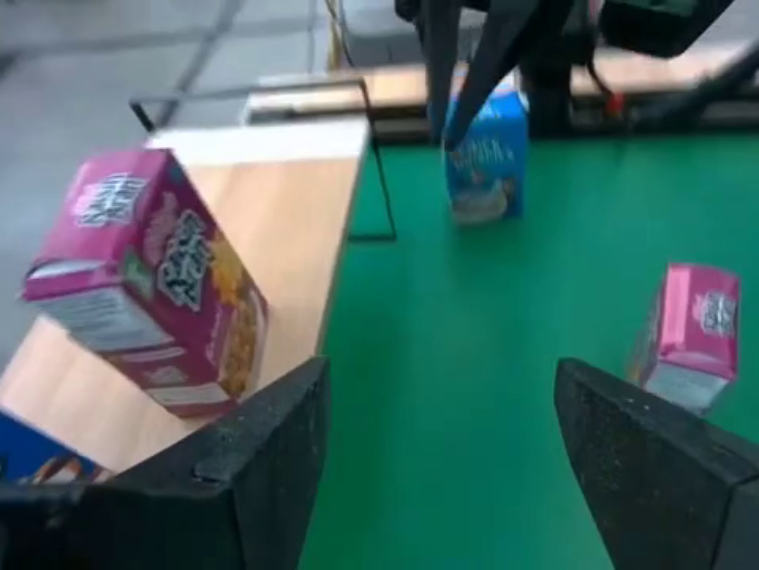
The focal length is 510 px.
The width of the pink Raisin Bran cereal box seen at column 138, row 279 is 3.1 inches.
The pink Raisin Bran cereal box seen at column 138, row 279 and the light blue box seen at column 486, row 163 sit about 13.7 inches from each other.
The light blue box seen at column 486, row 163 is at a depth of 18.4 inches.
